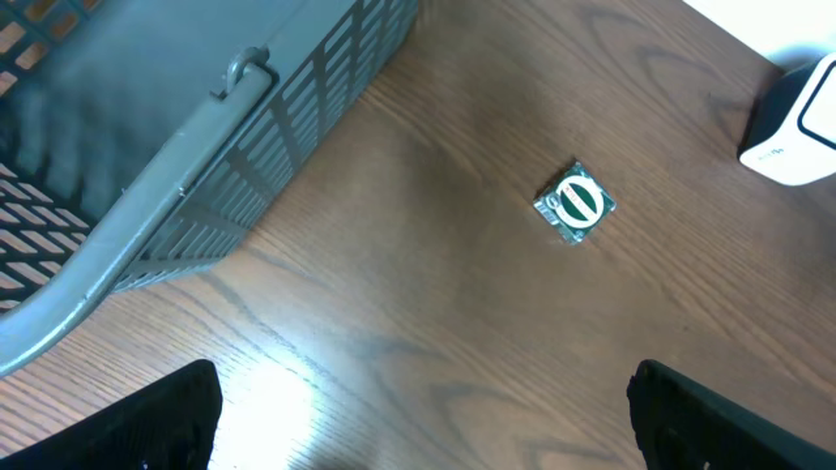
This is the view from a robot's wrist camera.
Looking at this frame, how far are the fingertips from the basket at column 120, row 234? 13.4 centimetres
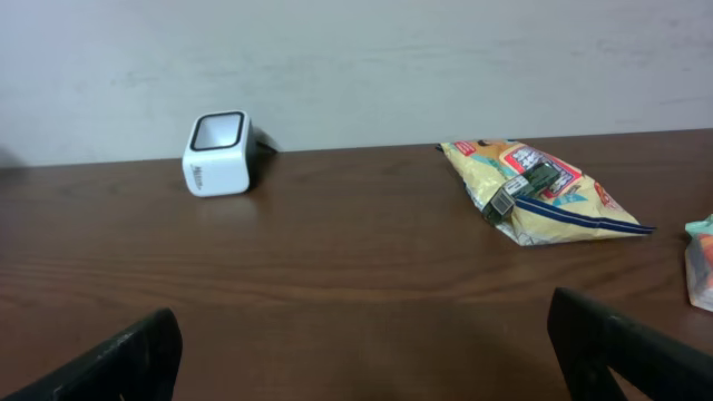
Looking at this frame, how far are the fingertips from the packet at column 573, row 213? 31.9 centimetres
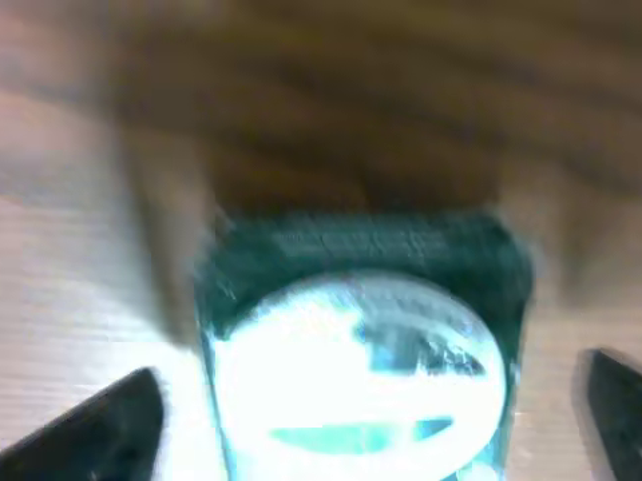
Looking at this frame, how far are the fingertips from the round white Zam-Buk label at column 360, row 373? 1.7 centimetres
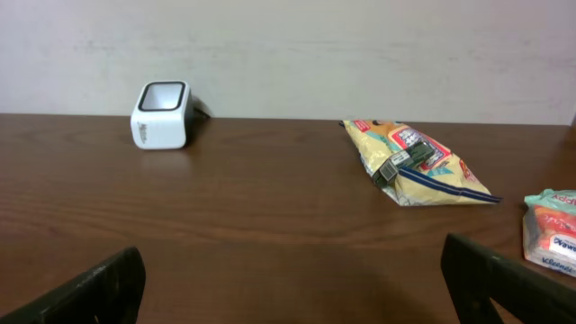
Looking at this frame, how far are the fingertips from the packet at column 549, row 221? 34.8 centimetres
